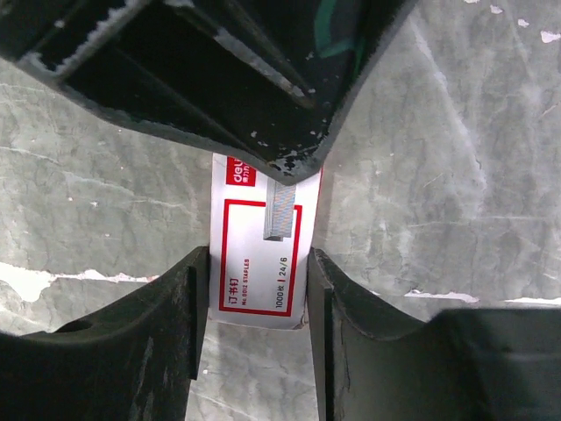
Estimate how far from the lens the point at [298, 276] is. Report lengths in m. Roughly is fine. Answer in JSON. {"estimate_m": 0.15}
Between the point at [374, 44] and the point at [7, 159], what's closest to the camera? Answer in JSON. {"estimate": "point at [374, 44]"}
Tell me the distance from the viewpoint to the point at [551, 167]. Report lengths in m. Roughly is fine. Answer in JSON. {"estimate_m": 0.14}
Give me the depth of the point at [9, 86]. Report lengths in m. Roughly is fine. Answer in JSON. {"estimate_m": 0.13}
